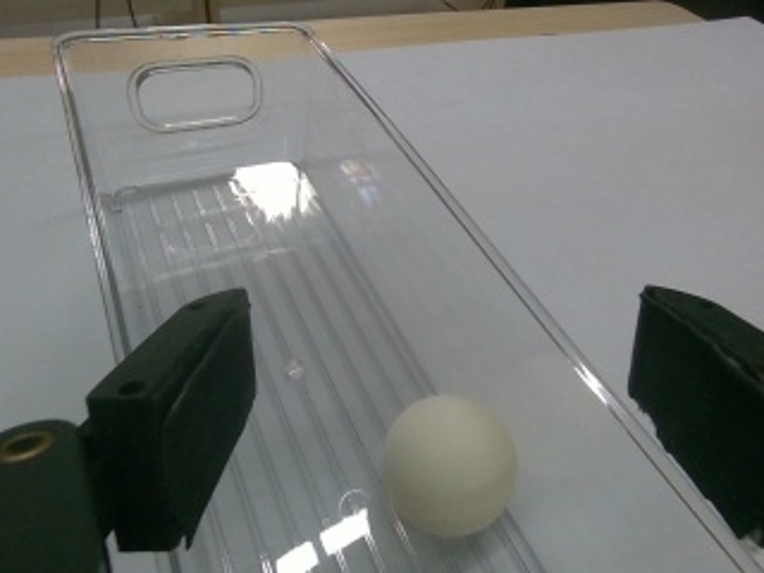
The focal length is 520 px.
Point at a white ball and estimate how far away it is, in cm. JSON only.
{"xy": [450, 469], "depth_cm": 14.5}
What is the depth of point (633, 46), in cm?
46.3
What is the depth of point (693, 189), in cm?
32.4
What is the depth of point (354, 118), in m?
0.21
